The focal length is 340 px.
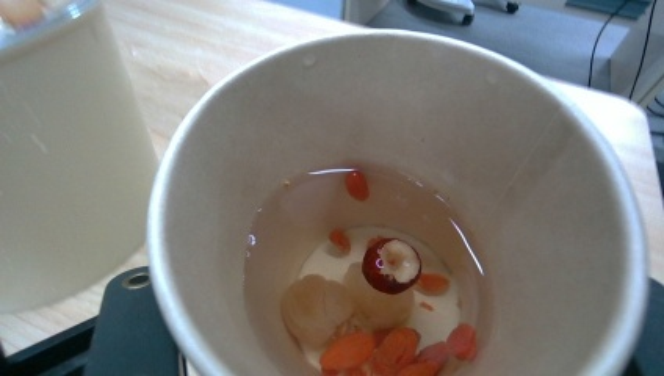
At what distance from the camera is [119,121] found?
6.65 inches

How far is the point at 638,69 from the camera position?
49.85 inches

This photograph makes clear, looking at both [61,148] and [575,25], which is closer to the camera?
[61,148]

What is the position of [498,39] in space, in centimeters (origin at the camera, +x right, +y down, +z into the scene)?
(80.2, -70.8, 162.0)

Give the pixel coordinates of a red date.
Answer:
[390,263]

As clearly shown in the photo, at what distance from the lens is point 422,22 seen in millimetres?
1695

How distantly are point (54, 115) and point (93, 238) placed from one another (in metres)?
0.070

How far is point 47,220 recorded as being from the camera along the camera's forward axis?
0.490 ft

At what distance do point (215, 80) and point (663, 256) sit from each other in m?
0.375

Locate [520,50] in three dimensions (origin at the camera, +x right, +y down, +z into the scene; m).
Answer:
(0.878, -0.635, 1.569)

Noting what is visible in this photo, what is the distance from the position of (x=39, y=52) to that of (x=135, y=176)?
0.268ft

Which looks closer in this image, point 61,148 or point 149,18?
point 61,148

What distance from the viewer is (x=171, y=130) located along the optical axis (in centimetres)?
27.7

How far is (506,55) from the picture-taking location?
1536 mm

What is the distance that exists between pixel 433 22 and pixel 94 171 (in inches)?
72.95

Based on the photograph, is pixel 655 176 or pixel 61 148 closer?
pixel 61 148

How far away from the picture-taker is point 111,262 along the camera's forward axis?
0.193 meters

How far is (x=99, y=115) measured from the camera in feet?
0.505
